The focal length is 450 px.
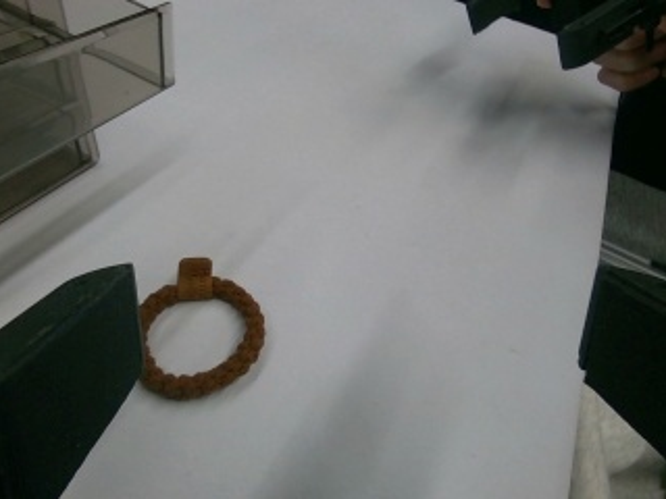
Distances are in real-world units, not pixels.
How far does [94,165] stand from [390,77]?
23.1 centimetres

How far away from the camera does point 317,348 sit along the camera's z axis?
0.189m

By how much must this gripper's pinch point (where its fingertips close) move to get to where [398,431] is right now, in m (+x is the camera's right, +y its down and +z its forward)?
(0.018, 0.062, 0.059)

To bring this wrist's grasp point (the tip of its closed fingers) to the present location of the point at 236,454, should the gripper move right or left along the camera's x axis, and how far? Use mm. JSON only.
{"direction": "left", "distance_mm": 40}

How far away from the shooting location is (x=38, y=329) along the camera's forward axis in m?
0.062

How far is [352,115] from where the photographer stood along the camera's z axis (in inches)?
12.39

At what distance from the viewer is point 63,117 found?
5.24 inches

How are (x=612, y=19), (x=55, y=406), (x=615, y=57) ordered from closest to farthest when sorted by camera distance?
1. (x=55, y=406)
2. (x=612, y=19)
3. (x=615, y=57)

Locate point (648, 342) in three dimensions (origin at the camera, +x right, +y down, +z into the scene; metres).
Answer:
(0.050, 0.015, 0.073)

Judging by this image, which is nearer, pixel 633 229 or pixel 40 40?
pixel 40 40

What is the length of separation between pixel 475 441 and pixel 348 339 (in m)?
0.063

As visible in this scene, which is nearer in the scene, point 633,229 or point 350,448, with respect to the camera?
point 350,448

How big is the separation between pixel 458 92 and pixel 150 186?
0.255m

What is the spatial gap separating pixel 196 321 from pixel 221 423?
44 millimetres

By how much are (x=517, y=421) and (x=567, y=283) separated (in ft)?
0.304

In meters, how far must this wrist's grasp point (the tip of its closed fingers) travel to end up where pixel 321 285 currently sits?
0.099

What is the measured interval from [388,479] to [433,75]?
321 mm

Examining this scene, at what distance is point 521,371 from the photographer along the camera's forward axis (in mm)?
202

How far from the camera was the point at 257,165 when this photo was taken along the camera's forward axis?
26.0 cm

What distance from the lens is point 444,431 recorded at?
0.176 metres

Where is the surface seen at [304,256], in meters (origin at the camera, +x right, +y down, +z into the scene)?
(-0.014, 0.004, 0.221)

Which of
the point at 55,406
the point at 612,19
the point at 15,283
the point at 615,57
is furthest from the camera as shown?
the point at 615,57

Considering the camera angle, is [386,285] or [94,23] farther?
[386,285]

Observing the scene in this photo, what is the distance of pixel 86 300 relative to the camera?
7.0 cm

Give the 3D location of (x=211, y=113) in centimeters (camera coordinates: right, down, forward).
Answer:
(-7.7, -8.7, 28.4)

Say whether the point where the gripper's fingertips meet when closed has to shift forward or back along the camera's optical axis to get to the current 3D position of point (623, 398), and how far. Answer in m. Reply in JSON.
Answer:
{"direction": "back", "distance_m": 0.036}

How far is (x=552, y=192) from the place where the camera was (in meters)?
0.298
